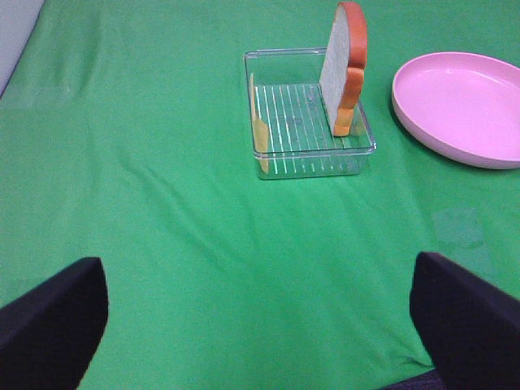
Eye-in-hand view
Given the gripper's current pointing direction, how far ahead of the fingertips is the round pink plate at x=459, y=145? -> 36.7 cm
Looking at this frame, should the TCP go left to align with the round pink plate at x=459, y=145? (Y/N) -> N
